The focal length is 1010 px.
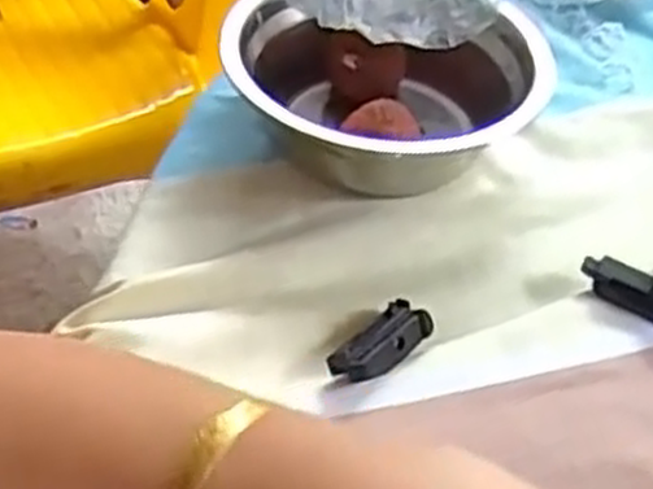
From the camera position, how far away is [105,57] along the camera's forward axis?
1.241 metres

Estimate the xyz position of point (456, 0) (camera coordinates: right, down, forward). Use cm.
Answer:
(5.8, -10.8, 44.9)

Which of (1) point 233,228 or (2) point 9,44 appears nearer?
(1) point 233,228

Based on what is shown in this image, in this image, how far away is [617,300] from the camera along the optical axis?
38.5cm

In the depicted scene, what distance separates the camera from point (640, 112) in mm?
476

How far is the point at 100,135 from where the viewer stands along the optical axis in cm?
107.6

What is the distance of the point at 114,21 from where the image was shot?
1.296 metres

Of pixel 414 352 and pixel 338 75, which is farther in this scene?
pixel 338 75

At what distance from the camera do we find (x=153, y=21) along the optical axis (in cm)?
122.7

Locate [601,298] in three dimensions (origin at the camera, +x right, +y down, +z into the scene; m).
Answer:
(0.105, 0.021, 0.387)

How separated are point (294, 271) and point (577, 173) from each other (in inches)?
5.60

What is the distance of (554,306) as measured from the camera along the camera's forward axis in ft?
1.263

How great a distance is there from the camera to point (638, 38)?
52.6 cm

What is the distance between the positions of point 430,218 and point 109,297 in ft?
0.437

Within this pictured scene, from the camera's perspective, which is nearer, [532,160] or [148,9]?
[532,160]

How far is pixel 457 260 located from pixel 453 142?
0.047m

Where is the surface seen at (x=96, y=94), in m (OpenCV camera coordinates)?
(-0.280, -0.183, 1.230)

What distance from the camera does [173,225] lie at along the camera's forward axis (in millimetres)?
405

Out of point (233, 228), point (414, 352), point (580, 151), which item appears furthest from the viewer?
point (580, 151)

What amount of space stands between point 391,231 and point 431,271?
0.087 feet

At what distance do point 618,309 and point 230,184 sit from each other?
163 mm

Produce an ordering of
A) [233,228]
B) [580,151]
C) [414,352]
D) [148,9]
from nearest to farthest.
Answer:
[414,352] → [233,228] → [580,151] → [148,9]

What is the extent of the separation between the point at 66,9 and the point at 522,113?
3.392 feet
